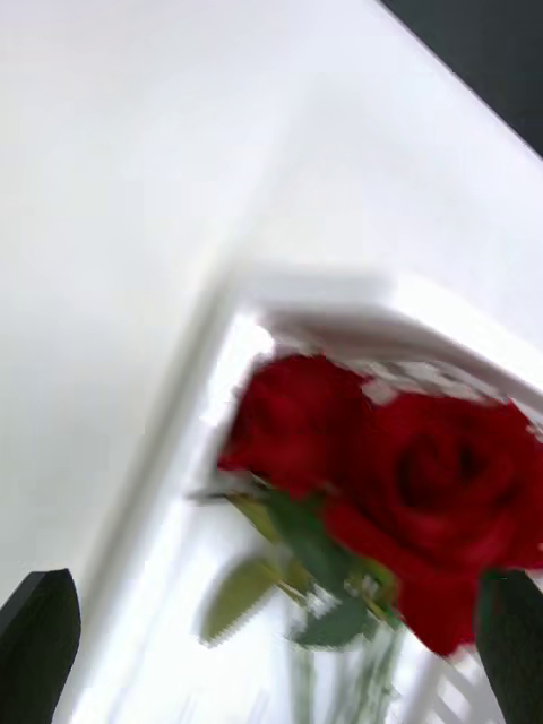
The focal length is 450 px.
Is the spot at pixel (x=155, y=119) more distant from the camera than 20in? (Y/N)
N.
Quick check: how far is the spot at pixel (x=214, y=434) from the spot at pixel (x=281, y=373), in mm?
44
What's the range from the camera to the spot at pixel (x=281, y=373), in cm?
21.6
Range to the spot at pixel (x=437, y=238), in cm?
29.8
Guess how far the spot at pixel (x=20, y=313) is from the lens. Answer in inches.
8.5
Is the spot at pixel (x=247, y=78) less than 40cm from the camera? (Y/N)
Y.
